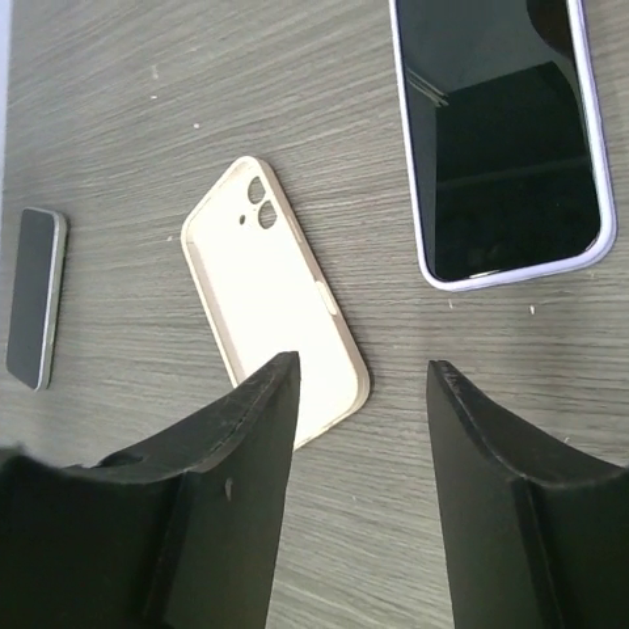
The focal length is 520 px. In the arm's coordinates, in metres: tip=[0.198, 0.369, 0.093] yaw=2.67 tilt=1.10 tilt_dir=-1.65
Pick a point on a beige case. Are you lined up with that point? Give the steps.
Beige case: at (265, 294)
Going straight down, the gripper lands at: (473, 372)
Gap right in the image: about -0.117 m
Gap up in the image: about 0.040 m
Image right, in the arm's axes = (cos(yaw), sin(yaw)) = (cos(2.67), sin(2.67)) = (-0.891, 0.454)
Image up, in the arm's axes = (-sin(yaw), cos(yaw)) = (-0.454, -0.891)
Move = gap right * image right + gap up * image up = -0.117 * (-0.891, 0.454) + 0.040 * (-0.454, -0.891) = (0.086, -0.089) m
New position = tip + move = (0.198, 0.369) + (0.086, -0.089) = (0.284, 0.280) m
Distance to move = sqrt(0.086^2 + (-0.089)^2) = 0.124 m
Lined up (within 0.02 m)? 0.124 >= 0.02, so no
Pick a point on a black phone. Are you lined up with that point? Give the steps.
Black phone: at (509, 173)
Going straight down, the gripper lands at: (473, 372)
Gap right in the image: about 0.022 m
Gap up in the image: about 0.075 m
Image right, in the arm's axes = (cos(yaw), sin(yaw)) = (cos(2.67), sin(2.67)) = (-0.891, 0.454)
Image up, in the arm's axes = (-sin(yaw), cos(yaw)) = (-0.454, -0.891)
Move = gap right * image right + gap up * image up = 0.022 * (-0.891, 0.454) + 0.075 * (-0.454, -0.891) = (-0.054, -0.057) m
New position = tip + move = (0.198, 0.369) + (-0.054, -0.057) = (0.144, 0.312) m
Distance to move = sqrt((-0.054)^2 + (-0.057)^2) = 0.079 m
Lined up (within 0.02 m)? 0.079 >= 0.02, so no
